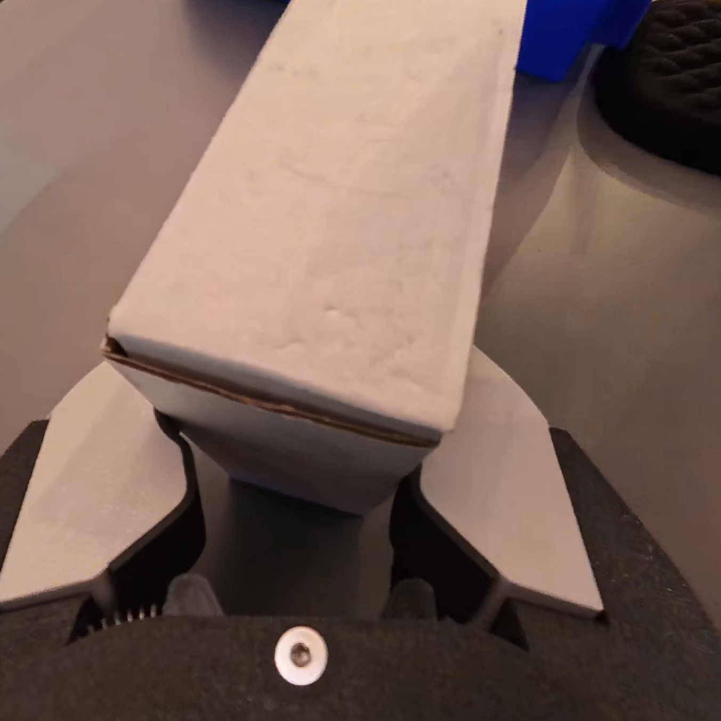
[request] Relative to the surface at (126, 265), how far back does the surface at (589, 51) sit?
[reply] 0.10 metres
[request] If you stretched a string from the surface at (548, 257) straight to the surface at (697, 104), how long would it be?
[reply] 0.11 metres
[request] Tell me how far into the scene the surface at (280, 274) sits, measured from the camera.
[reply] 0.06 metres
